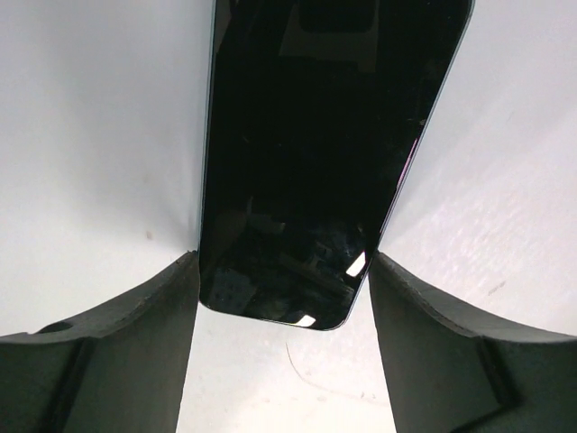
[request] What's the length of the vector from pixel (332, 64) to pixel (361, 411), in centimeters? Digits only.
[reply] 21
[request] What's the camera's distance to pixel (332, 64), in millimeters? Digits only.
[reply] 105
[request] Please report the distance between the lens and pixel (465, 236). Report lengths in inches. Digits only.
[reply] 6
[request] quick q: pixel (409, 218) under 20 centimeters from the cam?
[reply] Yes
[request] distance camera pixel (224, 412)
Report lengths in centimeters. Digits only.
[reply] 23
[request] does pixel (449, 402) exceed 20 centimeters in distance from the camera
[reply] No
